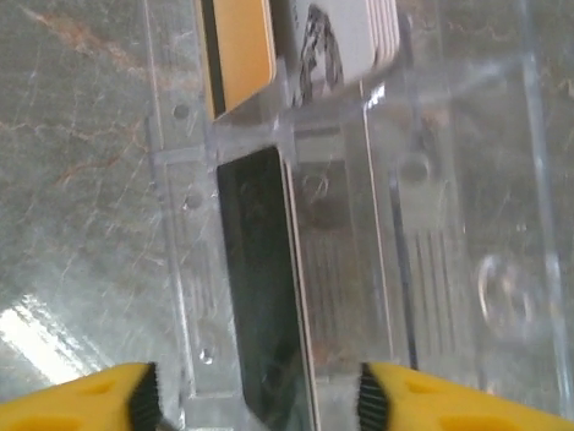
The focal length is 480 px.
<question>Say which is nearer to the lens: the black card at (264,320) or the card holder at (448,222).</question>
<answer>black card</answer>
<question>Pixel (217,321) vs the orange card at (234,14), which is nearer the lens?</question>
<answer>orange card at (234,14)</answer>
<question>How far is pixel (298,282) from where the picture was taken? (in meters)</question>
<answer>0.118</answer>
<question>Looking at this photo, would you say pixel (43,138) is nearer to the camera than pixel (246,113)?</question>
<answer>Nope.</answer>
<question>Any idea how far the black card at (264,320) is from the card holder at (448,222)? (in meters)</question>
<answer>0.089</answer>
<question>Estimate the camera's range to pixel (563,375). (in meters)</question>
<answer>0.189</answer>
<question>the depth at pixel (564,310)? (in meters)</question>
<answer>0.188</answer>
<question>Looking at this photo, what's the depth of pixel (34,318)? (in meters)</question>
<answer>0.198</answer>
